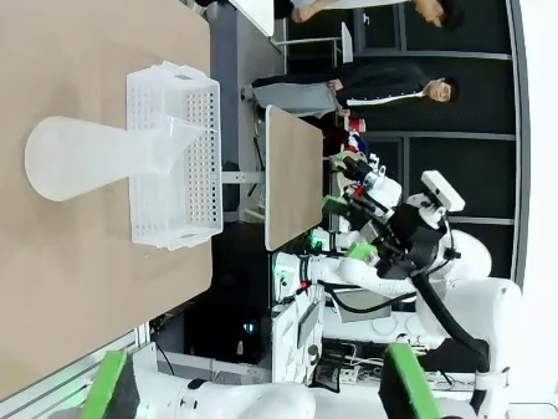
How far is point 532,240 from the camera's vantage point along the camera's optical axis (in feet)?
14.252

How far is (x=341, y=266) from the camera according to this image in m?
1.862

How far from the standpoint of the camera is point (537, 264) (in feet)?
14.222

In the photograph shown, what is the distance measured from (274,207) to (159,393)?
1.184 metres

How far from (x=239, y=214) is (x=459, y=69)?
134.25 inches

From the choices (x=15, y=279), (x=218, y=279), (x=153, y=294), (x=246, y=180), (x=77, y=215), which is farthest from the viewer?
(x=218, y=279)

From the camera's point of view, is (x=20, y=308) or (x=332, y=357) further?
(x=332, y=357)

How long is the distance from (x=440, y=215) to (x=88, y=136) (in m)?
0.487

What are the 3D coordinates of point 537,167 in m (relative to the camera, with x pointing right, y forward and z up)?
(2.782, 4.294, 0.485)

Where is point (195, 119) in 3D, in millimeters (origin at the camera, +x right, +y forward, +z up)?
(-160, 850, 174)

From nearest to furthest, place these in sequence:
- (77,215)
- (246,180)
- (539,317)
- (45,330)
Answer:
(45,330) < (77,215) < (246,180) < (539,317)

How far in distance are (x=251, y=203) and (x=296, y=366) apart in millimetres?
1276

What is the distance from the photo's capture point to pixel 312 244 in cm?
261.9

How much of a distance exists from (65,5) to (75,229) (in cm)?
30.4

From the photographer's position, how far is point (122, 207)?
66.5 cm

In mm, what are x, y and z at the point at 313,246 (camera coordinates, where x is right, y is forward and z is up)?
(203, 2606, -215)

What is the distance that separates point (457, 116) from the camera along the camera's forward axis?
4811 mm

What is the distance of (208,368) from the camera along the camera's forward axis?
208.4cm

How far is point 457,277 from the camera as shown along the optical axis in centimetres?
68.8

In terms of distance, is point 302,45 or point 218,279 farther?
point 302,45

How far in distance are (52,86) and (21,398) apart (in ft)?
1.565

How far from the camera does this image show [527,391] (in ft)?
14.395
